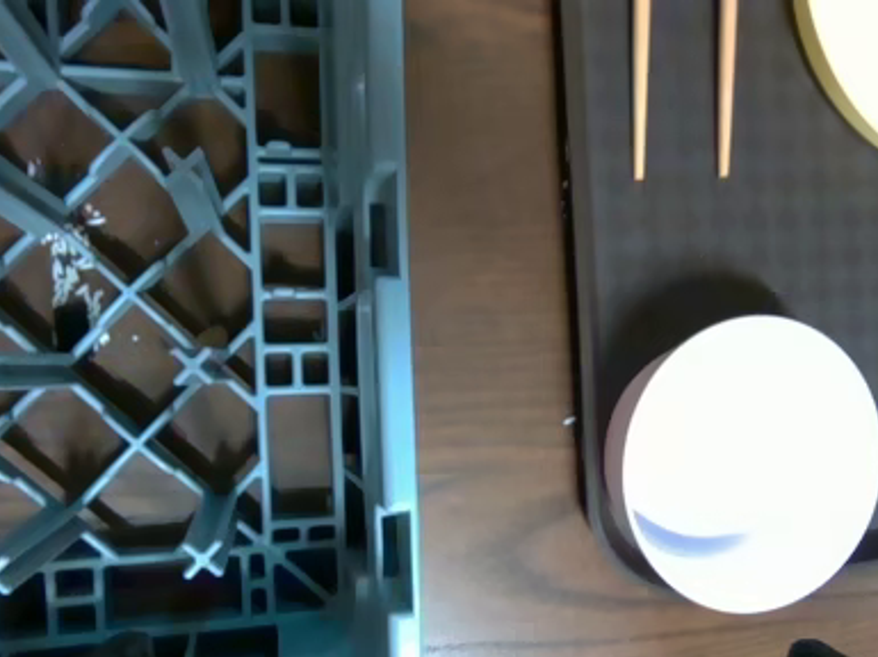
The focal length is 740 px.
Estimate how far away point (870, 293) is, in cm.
35.9
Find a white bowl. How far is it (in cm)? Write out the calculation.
Pixel: (742, 466)
Endpoints: (635, 542), (867, 387)
Span in pixels = sqrt((867 - 635)^2 + (542 - 387)^2) = 279 px
Physical span: about 11.6 cm
Distance from the camera = focal length * physical span / span in pixels = 740 * 11.6 / 279 = 30.8 cm
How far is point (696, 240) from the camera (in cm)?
33.4
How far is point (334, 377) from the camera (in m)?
0.285
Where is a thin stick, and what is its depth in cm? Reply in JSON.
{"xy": [639, 124], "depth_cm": 32.2}
